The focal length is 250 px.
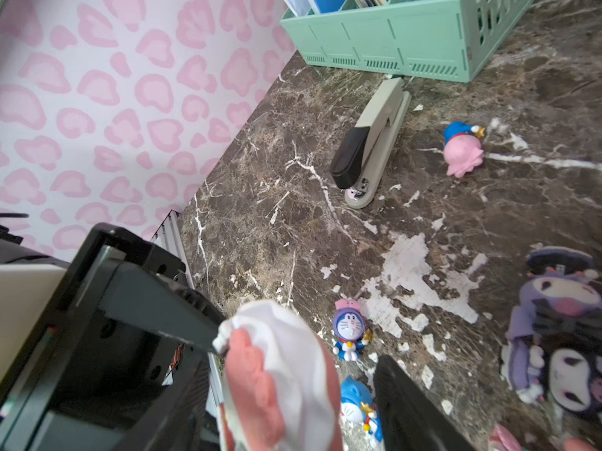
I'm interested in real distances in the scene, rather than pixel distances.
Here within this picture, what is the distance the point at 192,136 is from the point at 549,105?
0.597m

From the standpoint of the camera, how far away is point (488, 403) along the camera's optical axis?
187mm

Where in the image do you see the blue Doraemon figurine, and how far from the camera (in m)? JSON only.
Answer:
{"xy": [359, 406], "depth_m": 0.207}

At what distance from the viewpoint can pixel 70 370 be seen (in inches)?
3.66

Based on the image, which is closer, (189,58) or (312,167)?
(312,167)

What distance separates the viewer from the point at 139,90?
49.1 cm

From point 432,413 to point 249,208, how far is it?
40.5cm

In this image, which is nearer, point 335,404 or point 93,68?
point 335,404

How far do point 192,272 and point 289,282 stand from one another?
9.63 inches

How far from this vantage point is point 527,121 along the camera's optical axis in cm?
24.0

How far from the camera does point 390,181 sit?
0.300m

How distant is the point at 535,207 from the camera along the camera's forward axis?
21.4cm

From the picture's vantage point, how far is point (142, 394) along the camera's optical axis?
0.391 ft

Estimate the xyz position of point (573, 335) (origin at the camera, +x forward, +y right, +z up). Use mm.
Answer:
(158, 162, -61)

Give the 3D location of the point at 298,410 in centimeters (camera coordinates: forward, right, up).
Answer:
(6.4, -0.1, -4.4)

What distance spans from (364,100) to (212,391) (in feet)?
1.442

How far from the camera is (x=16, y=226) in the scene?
1.630 ft

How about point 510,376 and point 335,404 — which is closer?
point 335,404
